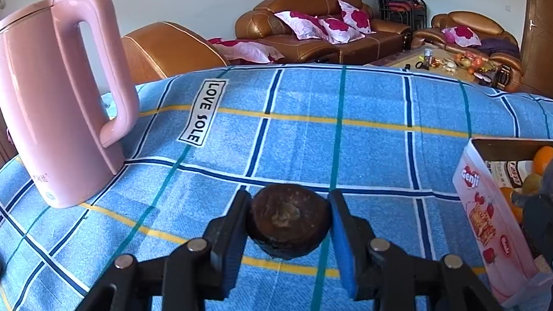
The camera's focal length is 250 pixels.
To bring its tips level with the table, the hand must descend 6.0 centimeters.
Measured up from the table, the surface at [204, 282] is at 9.0 centimeters.
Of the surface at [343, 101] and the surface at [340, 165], the surface at [343, 101] is higher.
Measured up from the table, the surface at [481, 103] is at 4.8 centimeters.
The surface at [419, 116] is 3.1 centimeters above the table.
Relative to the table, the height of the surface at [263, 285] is 0.0 centimeters.
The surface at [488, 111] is 4.3 centimeters above the table.
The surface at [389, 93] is 4.4 centimeters above the table.
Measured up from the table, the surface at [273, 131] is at 1.5 centimeters.
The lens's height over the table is 16.2 centimeters.
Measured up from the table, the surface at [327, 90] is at 4.3 centimeters.
